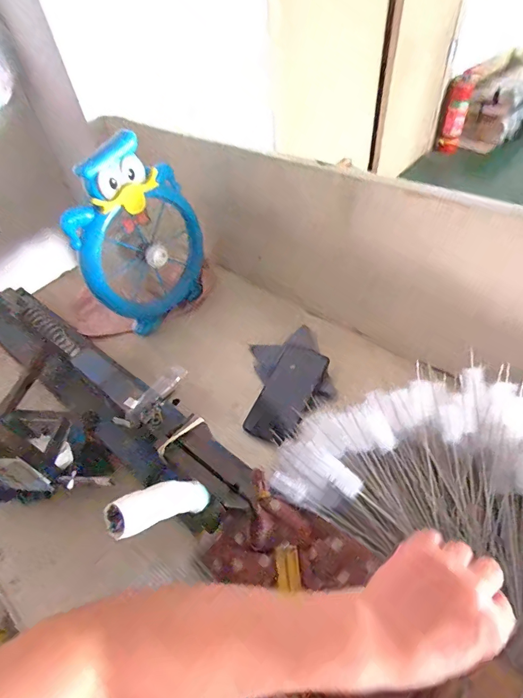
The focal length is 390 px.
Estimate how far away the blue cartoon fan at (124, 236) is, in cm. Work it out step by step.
Edges: (93, 152), (174, 309)
Real size ≈ 30.4 cm
Apparent size = √((174 - 93)² + (309 - 152)²) = 177 px
Distance = focal length · real size / apparent size = 390 · 30.4 / 177 = 67.0 cm
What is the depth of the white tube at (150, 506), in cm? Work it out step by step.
Edges: (105, 523), (206, 488)
Real size ≈ 8.2 cm
Apparent size = √((206 - 105)² + (523 - 488)²) = 107 px
Distance = focal length · real size / apparent size = 390 · 8.2 / 107 = 29.9 cm
